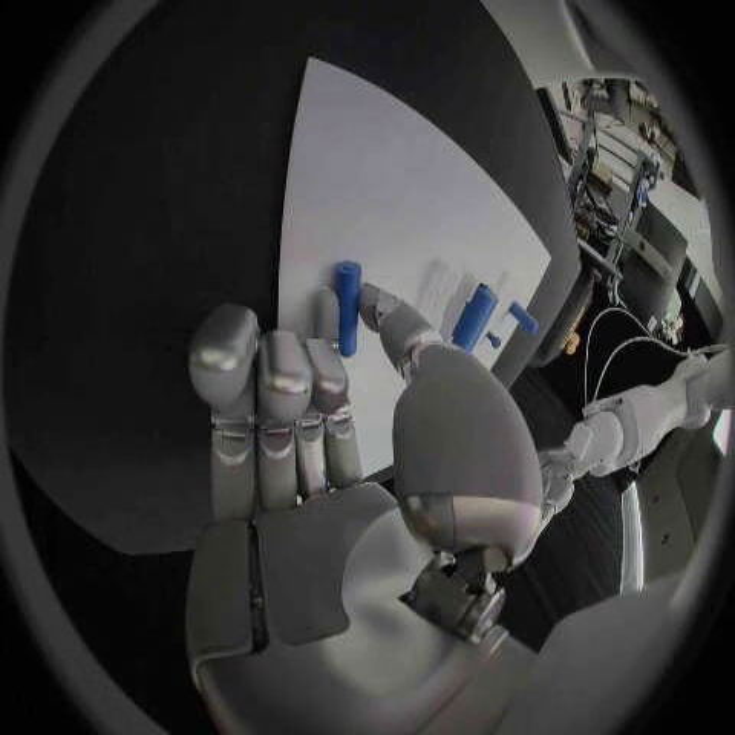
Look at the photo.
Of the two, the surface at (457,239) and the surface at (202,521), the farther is the surface at (202,521).
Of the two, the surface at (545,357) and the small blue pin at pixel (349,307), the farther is the surface at (545,357).
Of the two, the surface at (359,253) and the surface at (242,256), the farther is the surface at (359,253).
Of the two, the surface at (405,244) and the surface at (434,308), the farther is the surface at (434,308).
